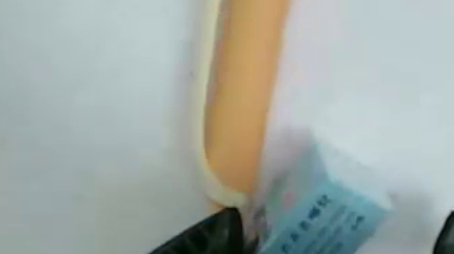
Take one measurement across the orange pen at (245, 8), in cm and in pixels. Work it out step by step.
True span ≈ 1.7 cm
Opposite edges: (210, 1), (286, 16)
Apparent span = √((286 − 210)² + (16 − 1)²) = 77 px
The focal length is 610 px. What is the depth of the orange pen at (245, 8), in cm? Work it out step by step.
Depth = focal length × true span ÷ apparent span = 610 × 1.7 ÷ 77 = 13.5 cm
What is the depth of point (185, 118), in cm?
14.2
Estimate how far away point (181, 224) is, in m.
0.150
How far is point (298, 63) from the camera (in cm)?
13.7
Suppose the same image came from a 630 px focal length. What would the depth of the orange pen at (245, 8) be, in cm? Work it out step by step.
Depth = focal length × true span ÷ apparent span = 630 × 1.7 ÷ 77 = 13.9 cm
